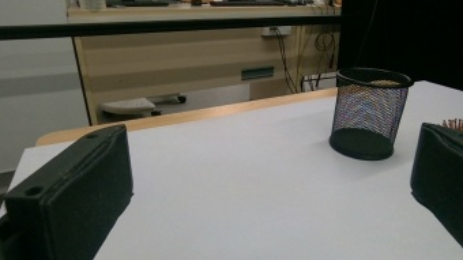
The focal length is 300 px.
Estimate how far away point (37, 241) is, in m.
0.057
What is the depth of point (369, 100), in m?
0.343
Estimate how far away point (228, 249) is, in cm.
23.9
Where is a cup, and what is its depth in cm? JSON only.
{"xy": [373, 89], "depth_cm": 33.5}
